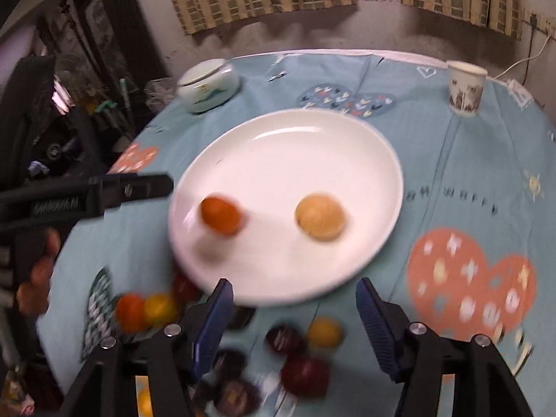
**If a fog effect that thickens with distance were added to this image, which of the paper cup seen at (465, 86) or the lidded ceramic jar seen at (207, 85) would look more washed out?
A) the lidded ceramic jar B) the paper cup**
A

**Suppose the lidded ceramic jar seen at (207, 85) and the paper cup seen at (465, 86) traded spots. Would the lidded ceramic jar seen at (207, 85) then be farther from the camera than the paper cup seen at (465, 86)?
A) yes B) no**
B

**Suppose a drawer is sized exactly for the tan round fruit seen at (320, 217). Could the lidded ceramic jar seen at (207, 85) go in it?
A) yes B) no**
B

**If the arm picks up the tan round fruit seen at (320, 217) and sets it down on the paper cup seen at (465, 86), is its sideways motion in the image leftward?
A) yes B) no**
B

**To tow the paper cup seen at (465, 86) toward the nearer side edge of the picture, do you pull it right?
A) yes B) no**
A

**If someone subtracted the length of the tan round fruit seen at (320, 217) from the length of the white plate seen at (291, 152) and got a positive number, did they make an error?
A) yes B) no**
B

